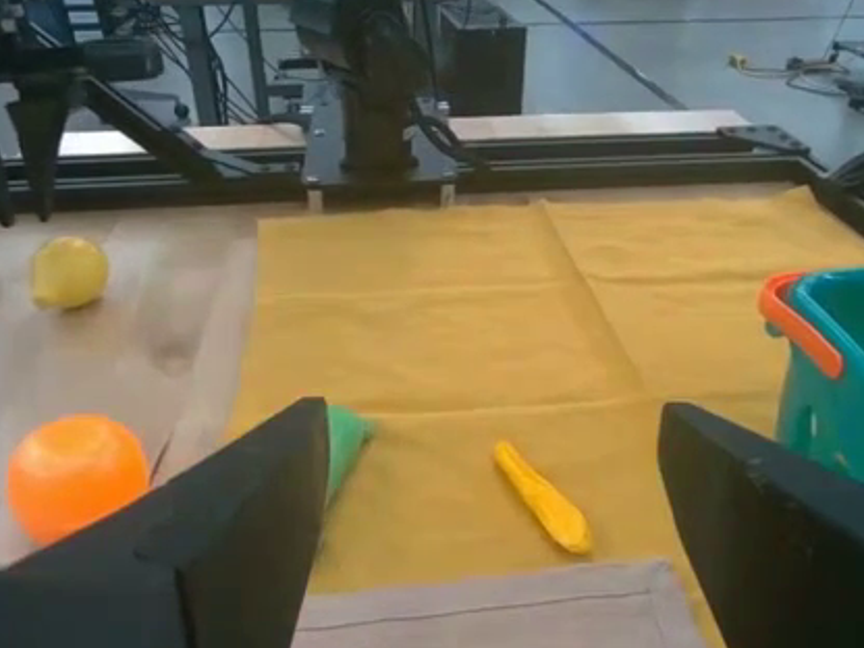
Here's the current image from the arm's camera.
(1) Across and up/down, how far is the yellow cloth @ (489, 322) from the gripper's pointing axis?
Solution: It's 2.0 cm to the right and 8.7 cm down.
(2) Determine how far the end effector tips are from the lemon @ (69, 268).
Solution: 37.9 cm, roughly.
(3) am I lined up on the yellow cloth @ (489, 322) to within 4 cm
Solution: no
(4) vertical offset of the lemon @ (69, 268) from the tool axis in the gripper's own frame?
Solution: For the arm to point straight at the lemon @ (69, 268), its up/down shift in gripper coordinates is 5.5 cm down.
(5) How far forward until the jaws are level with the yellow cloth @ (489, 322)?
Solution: About 29.0 cm along the axis.
